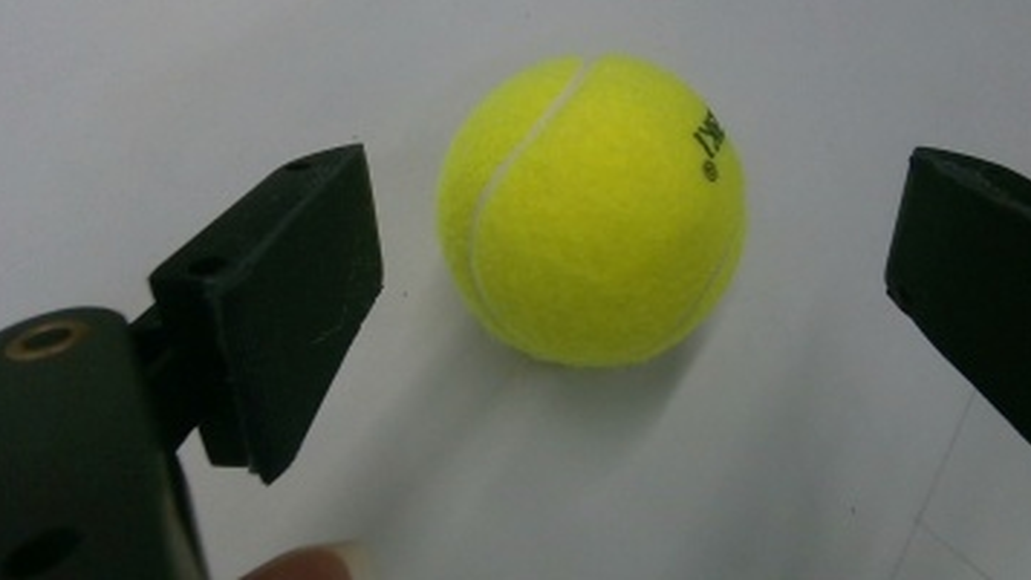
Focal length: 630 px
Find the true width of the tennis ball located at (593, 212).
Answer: To grasp the tennis ball located at (593, 212), the gripper must open about 6.0 cm.
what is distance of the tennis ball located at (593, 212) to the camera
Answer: The tennis ball located at (593, 212) lies at roughly 10.8 cm from the camera.
